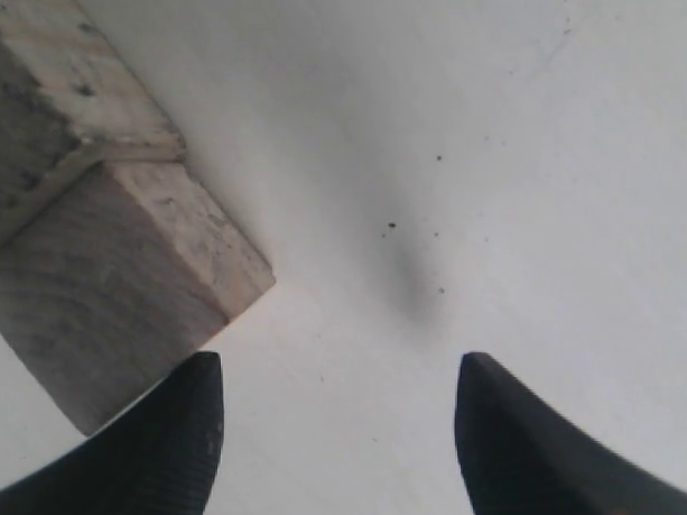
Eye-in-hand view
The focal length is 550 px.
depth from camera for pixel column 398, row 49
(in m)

0.131 m.

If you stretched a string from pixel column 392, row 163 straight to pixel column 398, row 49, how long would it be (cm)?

2.7 cm.

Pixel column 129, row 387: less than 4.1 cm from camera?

Nope.

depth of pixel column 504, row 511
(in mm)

94 mm.

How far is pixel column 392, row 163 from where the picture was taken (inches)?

5.3 in.

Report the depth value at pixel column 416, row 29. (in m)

0.130 m.

